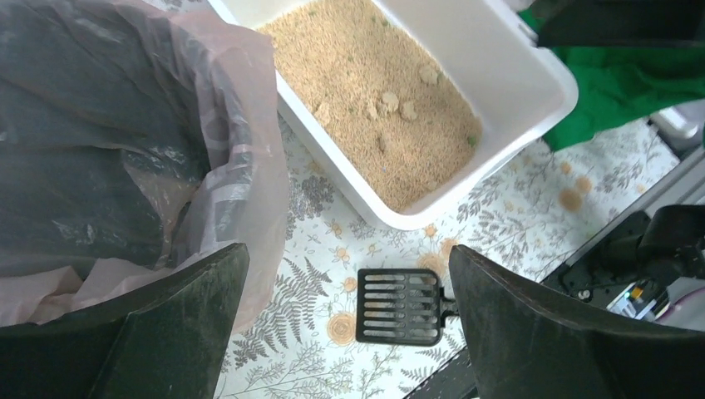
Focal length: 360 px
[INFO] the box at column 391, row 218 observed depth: 35.8 cm
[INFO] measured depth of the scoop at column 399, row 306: 45.6 cm
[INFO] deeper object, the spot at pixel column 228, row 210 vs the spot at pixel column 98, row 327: The spot at pixel column 228, row 210
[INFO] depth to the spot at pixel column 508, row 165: 56.2 cm
